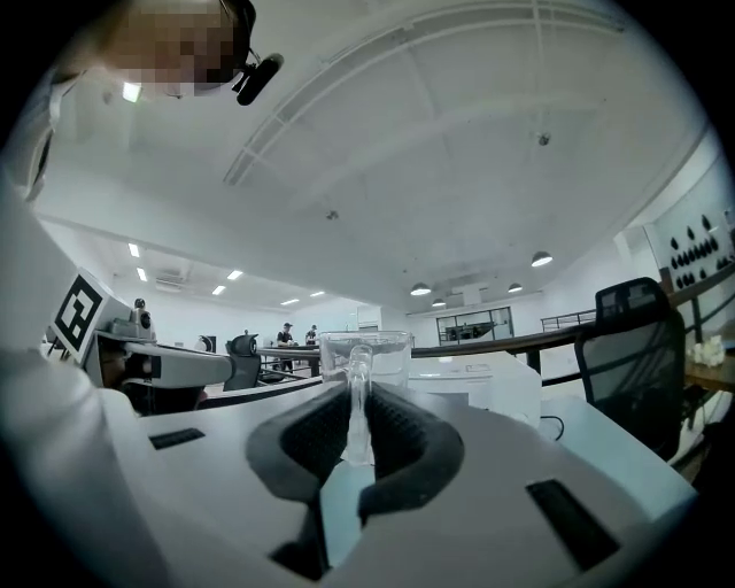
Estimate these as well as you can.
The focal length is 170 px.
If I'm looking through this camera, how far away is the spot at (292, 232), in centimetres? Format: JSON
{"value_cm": 313}
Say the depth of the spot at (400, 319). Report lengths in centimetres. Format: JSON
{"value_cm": 725}
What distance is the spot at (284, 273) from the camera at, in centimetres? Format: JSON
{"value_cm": 309}
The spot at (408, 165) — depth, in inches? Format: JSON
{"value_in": 97}
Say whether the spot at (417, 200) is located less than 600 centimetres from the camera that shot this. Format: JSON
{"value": true}
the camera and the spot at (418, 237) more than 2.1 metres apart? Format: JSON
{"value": true}
